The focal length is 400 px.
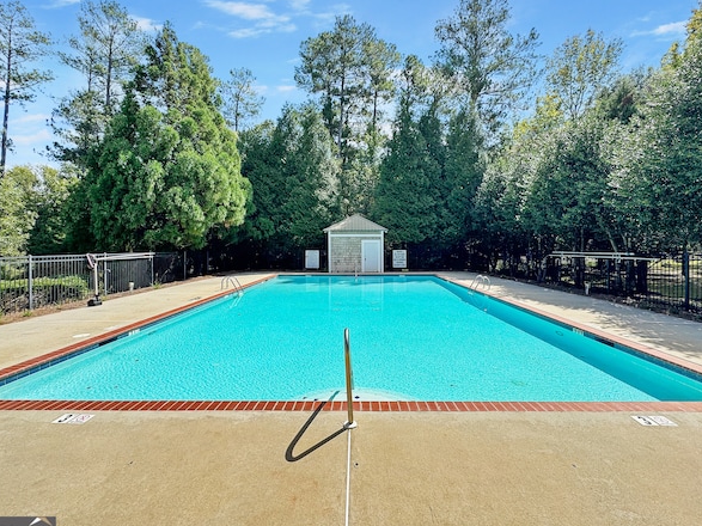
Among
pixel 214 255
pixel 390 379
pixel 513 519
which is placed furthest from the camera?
pixel 214 255

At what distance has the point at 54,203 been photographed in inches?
719

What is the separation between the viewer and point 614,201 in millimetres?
9936

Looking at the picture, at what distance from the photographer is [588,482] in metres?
2.39

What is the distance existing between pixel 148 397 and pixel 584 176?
1270 centimetres

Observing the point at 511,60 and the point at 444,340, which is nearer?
the point at 444,340

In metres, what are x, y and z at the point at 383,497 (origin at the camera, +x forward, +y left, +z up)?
(2.26, -0.18, -1.31)

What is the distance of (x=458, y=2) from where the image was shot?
24385mm

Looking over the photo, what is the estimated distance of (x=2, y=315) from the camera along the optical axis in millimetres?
8026

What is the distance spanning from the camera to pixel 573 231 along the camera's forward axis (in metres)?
13.1

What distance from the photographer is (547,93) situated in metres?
24.8

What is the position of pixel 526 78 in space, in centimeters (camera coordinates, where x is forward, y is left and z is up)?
(2470, -1086, 1142)

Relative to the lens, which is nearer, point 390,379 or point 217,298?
point 390,379

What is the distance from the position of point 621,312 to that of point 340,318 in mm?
5912

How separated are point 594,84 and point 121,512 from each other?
28.4 metres

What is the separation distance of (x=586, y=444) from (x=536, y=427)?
350 millimetres

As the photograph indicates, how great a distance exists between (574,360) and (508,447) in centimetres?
383

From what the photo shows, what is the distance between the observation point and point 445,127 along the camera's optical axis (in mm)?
21482

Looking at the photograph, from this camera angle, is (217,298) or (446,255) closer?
(217,298)

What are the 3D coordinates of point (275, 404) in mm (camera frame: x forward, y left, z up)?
(3599, 668, -1257)

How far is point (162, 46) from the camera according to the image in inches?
653

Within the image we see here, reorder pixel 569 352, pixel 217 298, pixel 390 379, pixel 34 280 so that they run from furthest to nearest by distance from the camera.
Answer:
pixel 217 298 → pixel 34 280 → pixel 569 352 → pixel 390 379

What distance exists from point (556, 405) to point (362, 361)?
2.98m
